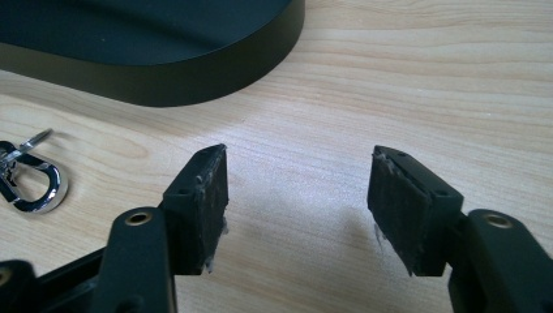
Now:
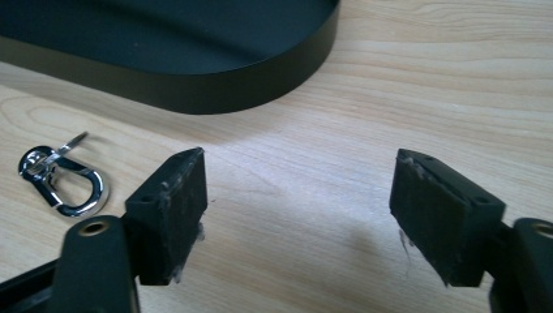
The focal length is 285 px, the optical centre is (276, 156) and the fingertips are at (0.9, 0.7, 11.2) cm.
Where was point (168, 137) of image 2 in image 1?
[132, 130]
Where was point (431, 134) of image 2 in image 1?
[394, 120]
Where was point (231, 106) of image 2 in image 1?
[197, 97]
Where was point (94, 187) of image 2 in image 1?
[52, 182]
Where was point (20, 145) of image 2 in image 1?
out of view
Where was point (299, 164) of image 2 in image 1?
[260, 153]
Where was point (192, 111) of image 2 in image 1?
[157, 104]
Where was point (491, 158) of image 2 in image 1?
[453, 141]
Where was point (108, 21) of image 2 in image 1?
[78, 18]
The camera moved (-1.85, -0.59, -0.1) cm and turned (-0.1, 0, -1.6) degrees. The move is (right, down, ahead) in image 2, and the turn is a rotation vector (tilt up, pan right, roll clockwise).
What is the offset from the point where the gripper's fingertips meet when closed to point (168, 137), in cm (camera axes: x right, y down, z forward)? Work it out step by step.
Same point in image 1: (132, 130)
Lens distortion: small
With the camera's turn undone = (132, 130) rotated by (0.1, 0, 1.6) degrees = (133, 125)
Parallax in x = 133 − 168 = -35 px
Pixels from centre = 133 − 276 = -143 px
Depth = (focal length × move right − pixels from centre × move ahead) ÷ parallax = (285 × (-1.85) − (-143) × (-0.1)) ÷ (-35) = (-527.25 − 14.3) ÷ (-35) = -541.55 ÷ (-35) = 15.5 cm
Right of the camera = (x − centre x) × depth ÷ focal length = (168 − 276) × 15.5 ÷ 285 = -5.9 cm
Down from the camera = (y − centre y) × depth ÷ focal length = (137 − 156) × 15.5 ÷ 285 = -1.0 cm
From the fingertips = (right, down, depth) − fingertips = (-5.9, -1.0, 15.5) − (0.9, 0.7, 11.2) = (-6.8, -1.7, 4.3) cm
Between the fingers? no
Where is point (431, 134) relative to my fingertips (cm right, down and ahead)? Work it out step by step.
Same point in image 1: (394, 120)
Lens distortion: small
With the camera's turn undone = (394, 120) rotated by (0.1, 0, 1.6) degrees = (395, 123)
Parallax in x = 395 − 431 = -36 px
Pixels from centre = 395 − 276 = 119 px
Depth = (focal length × move right − pixels from centre × move ahead) ÷ parallax = (285 × (-1.85) − 119 × (-0.1)) ÷ (-36) = (-527.25 − (-11.9)) ÷ (-36) = -515.35 ÷ (-36) = 14.3 cm
Right of the camera = (x − centre x) × depth ÷ focal length = (431 − 276) × 14.3 ÷ 285 = 7.8 cm
Down from the camera = (y − centre y) × depth ÷ focal length = (134 − 156) × 14.3 ÷ 285 = -1.1 cm
From the fingertips = (right, down, depth) − fingertips = (7.8, -1.1, 14.3) − (0.9, 0.7, 11.2) = (6.9, -1.8, 3.1) cm
Between the fingers? no
